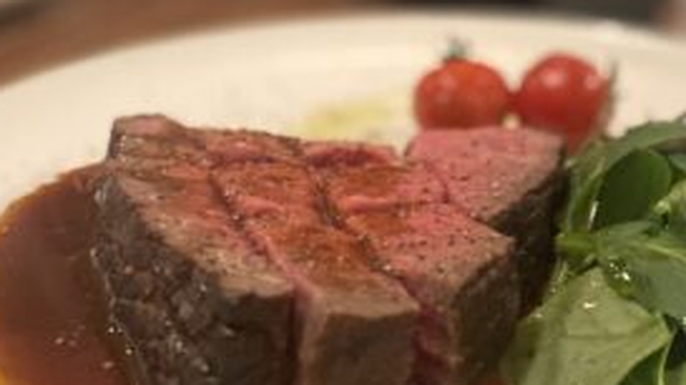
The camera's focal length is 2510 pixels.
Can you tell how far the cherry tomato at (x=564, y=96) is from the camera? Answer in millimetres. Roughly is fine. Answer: 707 millimetres
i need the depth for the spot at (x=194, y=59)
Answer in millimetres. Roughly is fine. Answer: 730 millimetres
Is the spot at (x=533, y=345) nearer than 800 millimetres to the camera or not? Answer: yep
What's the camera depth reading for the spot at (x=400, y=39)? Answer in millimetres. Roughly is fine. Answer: 758 millimetres
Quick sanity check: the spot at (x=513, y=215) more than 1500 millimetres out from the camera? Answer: nope
